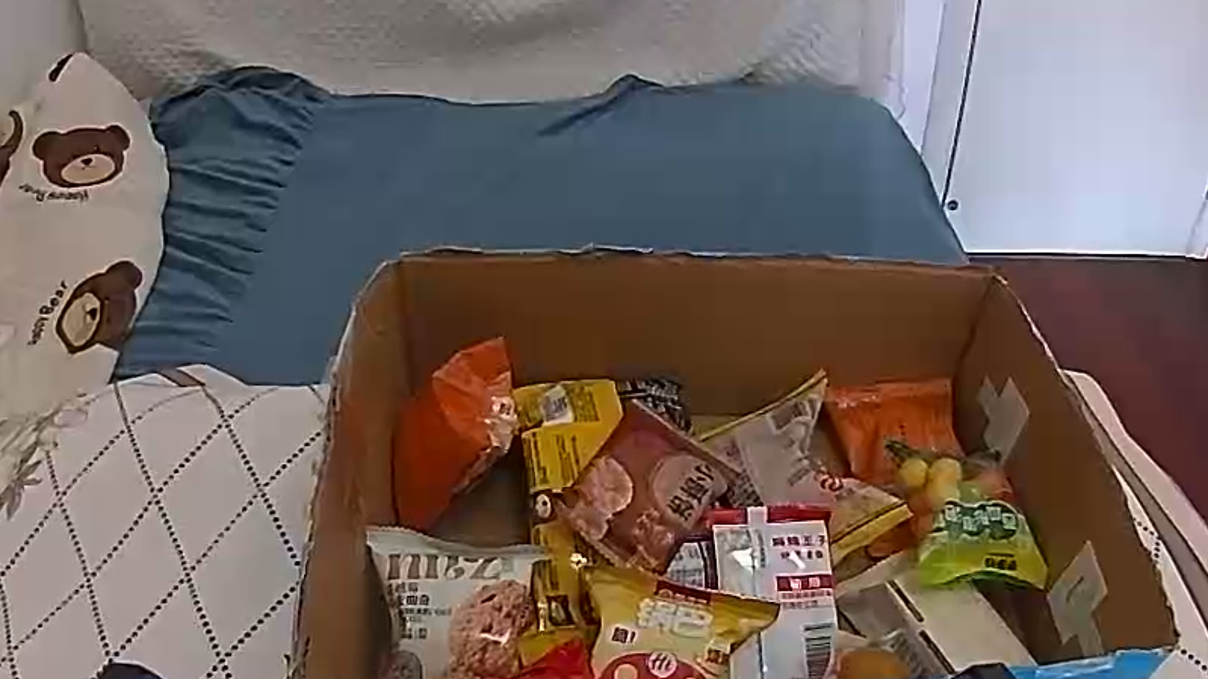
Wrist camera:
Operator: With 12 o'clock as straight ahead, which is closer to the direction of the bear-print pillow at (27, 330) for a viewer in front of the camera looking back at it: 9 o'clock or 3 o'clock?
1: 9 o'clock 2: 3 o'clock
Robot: 2
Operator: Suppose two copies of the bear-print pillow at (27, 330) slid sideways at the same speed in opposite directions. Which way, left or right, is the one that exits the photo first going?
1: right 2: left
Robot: 2
